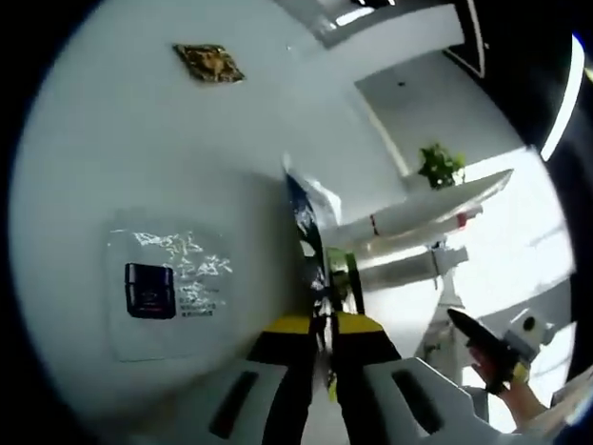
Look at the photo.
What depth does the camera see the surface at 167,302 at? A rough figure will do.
0.07 m
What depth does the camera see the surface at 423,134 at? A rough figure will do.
2.01 m
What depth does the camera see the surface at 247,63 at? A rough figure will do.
0.17 m
